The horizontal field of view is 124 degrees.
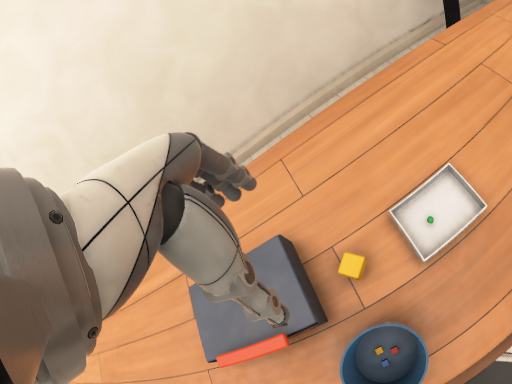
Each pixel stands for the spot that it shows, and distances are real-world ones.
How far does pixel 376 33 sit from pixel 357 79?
1.561 ft

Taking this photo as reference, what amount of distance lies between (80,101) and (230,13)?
1164 millimetres

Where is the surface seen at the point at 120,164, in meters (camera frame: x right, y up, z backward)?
(-0.048, 0.010, -0.073)

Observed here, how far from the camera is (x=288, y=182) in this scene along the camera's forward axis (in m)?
0.49

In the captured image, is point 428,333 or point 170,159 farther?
point 428,333

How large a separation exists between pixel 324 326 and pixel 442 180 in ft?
1.01

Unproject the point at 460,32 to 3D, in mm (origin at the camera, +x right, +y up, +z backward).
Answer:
(584, 455, -379)

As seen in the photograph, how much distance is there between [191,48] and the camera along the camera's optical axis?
1285mm

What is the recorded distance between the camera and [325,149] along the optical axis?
1.565ft

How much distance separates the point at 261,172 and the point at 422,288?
1.343 ft

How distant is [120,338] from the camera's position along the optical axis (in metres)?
0.56

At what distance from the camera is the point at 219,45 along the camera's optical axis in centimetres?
132.8

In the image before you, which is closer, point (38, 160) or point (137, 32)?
point (137, 32)

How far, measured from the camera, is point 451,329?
0.21m

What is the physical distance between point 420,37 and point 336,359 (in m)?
2.50

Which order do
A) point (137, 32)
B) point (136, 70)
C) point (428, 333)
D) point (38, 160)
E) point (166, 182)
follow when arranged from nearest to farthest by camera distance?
point (166, 182) → point (428, 333) → point (137, 32) → point (136, 70) → point (38, 160)

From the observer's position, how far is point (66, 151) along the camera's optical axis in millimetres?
1430

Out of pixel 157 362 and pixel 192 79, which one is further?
pixel 192 79

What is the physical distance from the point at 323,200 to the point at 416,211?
6.79 inches

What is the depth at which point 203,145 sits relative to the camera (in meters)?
0.14

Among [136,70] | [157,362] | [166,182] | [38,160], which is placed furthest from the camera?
[38,160]

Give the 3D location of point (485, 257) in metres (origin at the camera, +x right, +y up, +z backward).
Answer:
(0.340, -0.097, -0.222)

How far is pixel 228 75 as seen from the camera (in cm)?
150.6
